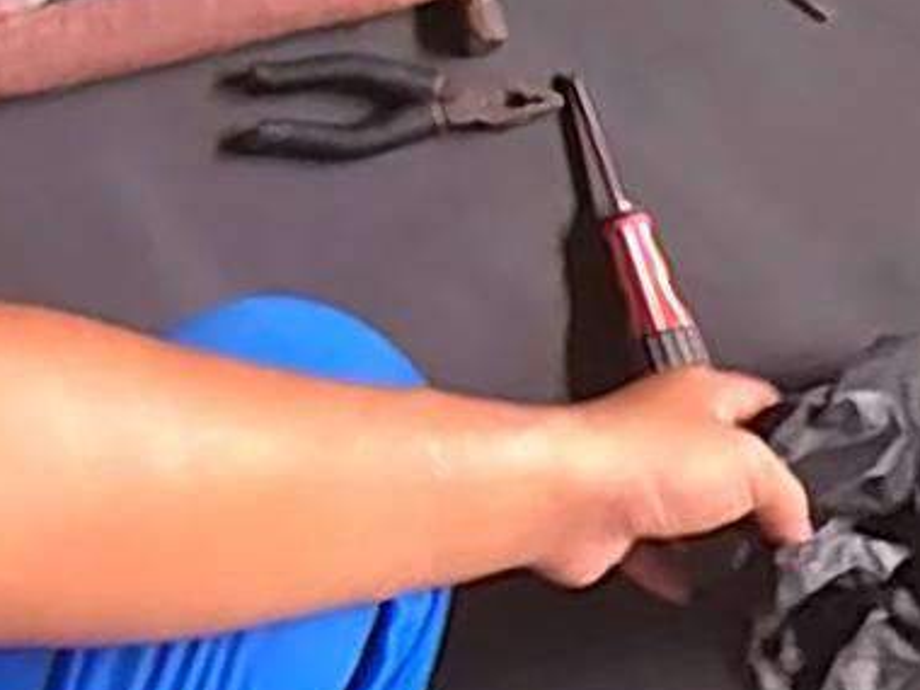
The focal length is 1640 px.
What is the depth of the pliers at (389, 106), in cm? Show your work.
Edge pixels: (218, 89), (555, 89)
Physical size across the line of sight ≈ 16.0 cm
Apparent size = 555 - 218 = 337 px
Depth = focal length · physical size / apparent size = 1640 · 16.0 / 337 = 77.9 cm
